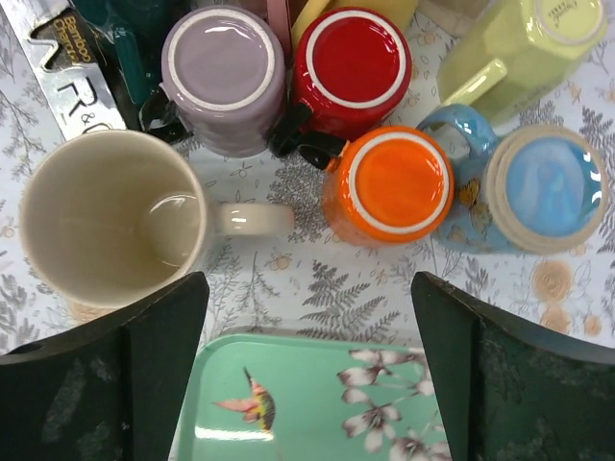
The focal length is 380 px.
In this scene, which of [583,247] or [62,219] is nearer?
[62,219]

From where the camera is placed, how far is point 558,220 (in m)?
0.23

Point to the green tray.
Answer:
(307, 394)

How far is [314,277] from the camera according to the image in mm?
333

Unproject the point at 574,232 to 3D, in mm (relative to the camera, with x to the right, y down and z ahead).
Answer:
(164, -1, 232)

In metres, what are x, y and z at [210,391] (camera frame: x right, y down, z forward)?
(-0.085, 0.133, 0.318)

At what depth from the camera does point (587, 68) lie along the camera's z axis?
0.36 m

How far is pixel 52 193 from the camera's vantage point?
19.4cm

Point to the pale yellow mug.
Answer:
(524, 48)

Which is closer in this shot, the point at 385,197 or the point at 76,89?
the point at 385,197

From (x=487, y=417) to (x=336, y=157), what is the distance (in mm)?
212

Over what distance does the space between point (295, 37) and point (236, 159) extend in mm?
111

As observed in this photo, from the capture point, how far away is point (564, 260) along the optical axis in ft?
1.15

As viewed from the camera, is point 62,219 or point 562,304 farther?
point 562,304

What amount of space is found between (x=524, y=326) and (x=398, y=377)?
0.866ft

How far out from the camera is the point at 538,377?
67 mm

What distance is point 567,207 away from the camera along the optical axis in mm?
232

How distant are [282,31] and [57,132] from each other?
0.21m

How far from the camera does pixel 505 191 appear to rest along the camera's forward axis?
0.758 ft
